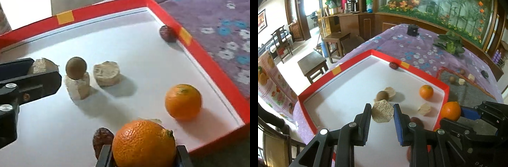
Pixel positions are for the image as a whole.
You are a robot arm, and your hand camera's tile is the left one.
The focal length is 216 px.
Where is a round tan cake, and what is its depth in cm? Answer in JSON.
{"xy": [107, 73], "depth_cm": 22.4}
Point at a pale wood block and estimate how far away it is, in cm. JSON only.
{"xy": [78, 88], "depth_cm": 20.8}
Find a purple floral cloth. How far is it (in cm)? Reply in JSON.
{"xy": [243, 31], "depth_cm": 29.7}
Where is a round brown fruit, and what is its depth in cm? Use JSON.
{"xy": [76, 67], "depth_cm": 19.8}
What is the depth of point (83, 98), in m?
0.219
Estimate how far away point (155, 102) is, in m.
0.216
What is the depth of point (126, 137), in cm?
10.8
